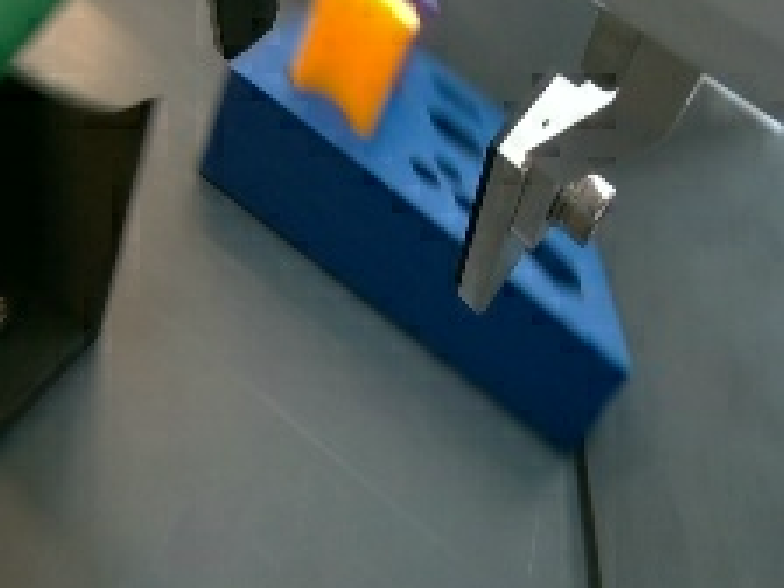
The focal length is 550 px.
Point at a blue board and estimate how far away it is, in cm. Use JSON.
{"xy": [386, 215], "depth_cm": 27.3}
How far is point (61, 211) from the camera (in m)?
0.18
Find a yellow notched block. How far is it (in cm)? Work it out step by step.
Pixel: (358, 33)
Edges: (308, 24), (400, 65)
Span in the image = sqrt((400 - 308)**2 + (65 - 24)**2) = 101 px
True span ~ 5.1 cm
Depth = focal length * true span / span in the image = 550 * 5.1 / 101 = 27.8 cm
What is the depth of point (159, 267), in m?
0.23
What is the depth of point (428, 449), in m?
0.24
